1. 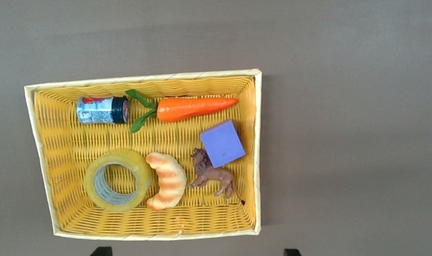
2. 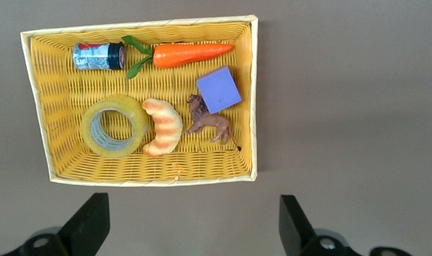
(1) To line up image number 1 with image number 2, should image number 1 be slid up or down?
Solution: Up
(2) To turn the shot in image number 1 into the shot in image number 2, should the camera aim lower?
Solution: Yes
